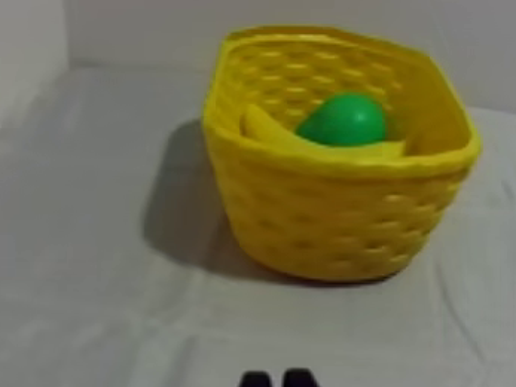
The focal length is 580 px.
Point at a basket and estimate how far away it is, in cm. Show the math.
Pixel: (333, 216)
Opposite edges: (204, 124), (457, 188)
Size in the image = sqrt((457 - 204)^2 + (188 - 124)^2) = 261 px
Actual size ≈ 17.5 cm
Depth = focal length * actual size / size in the image = 580 * 17.5 / 261 = 38.9 cm
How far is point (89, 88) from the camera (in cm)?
68.0
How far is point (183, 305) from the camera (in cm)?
40.0
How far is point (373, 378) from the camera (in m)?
0.36
